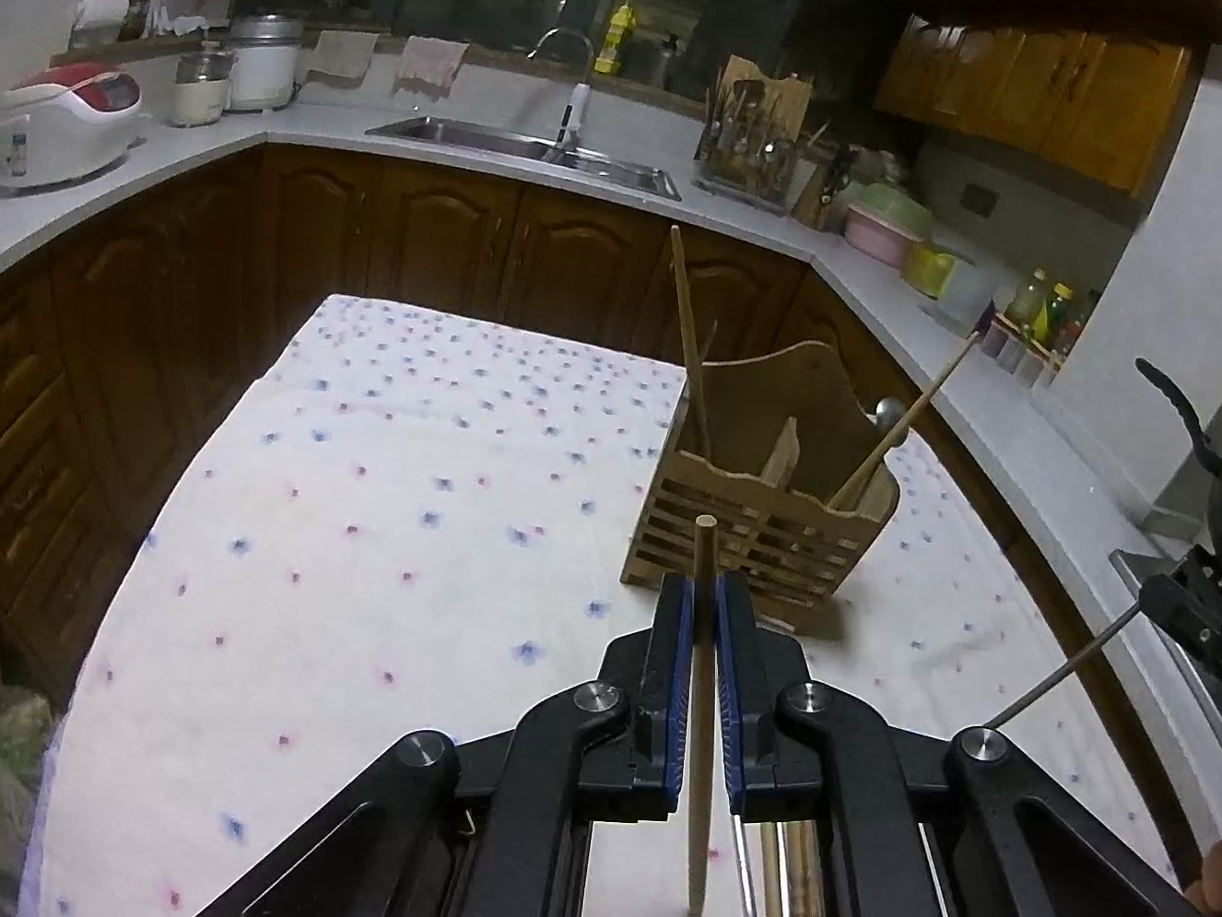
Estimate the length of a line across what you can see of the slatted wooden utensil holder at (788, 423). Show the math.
True size ≈ 14.6 cm
Opposite edges: (664, 443), (890, 518)
Apparent size = √((890 - 664)² + (518 - 443)²) = 238 px
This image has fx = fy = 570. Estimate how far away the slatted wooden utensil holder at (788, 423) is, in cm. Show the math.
Depth = focal length × true size / apparent size = 570 × 14.6 / 238 = 35.0 cm
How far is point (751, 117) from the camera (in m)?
1.427
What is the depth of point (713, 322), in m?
1.416
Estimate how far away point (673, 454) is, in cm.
32.6
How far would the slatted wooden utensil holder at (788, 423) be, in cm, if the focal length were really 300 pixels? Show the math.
Depth = focal length × true size / apparent size = 300 × 14.6 / 238 = 18.4 cm
